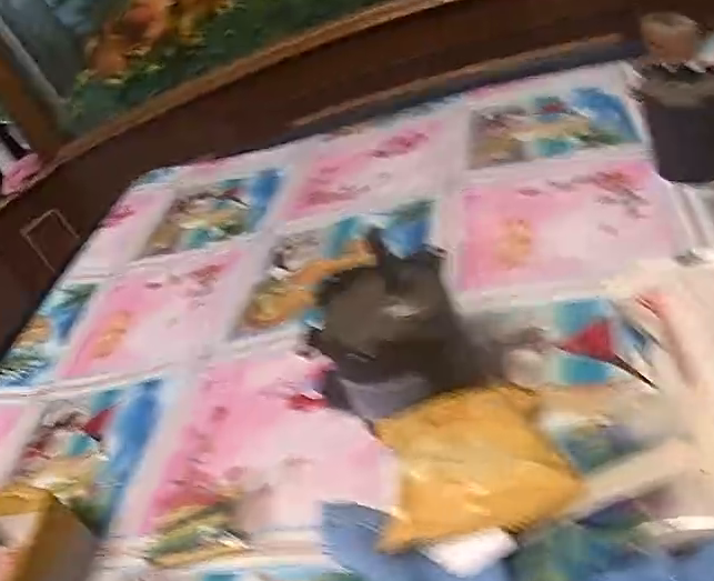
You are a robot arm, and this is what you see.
Operator: Roughly how far is point (657, 21) from point (133, 318) in the actual scene? No need to be exact. Say it as you would aloud.
Robot: Forty-two centimetres.
Operator: Checking: how far is point (657, 21) from my camera right now? No need to be exact. Say it as you would aloud.
Robot: Thirty-six centimetres.
Operator: depth of point (10, 236)
No need to be exact. Say it as you would aloud.
Robot: One hundred forty-nine centimetres.
Operator: What's the depth of point (133, 318) in this frame? No need to be exact. Say it as you would aloud.
Robot: Fifty-one centimetres.
